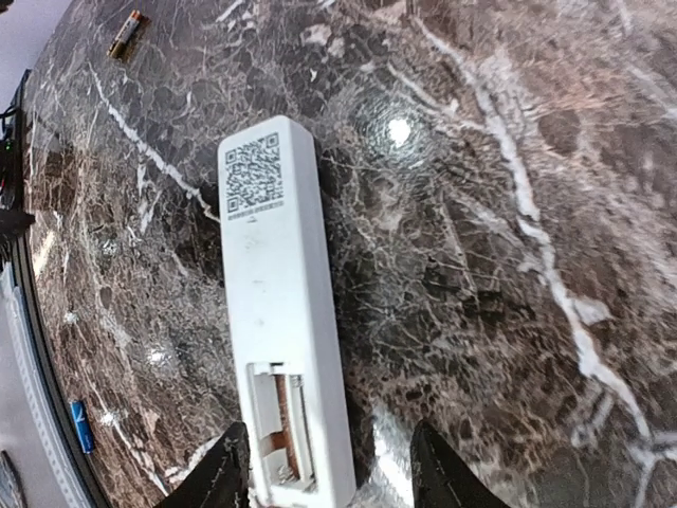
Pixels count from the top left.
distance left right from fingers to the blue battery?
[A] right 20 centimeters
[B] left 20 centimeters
B
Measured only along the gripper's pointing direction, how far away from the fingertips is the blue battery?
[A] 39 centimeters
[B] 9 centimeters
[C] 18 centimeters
B
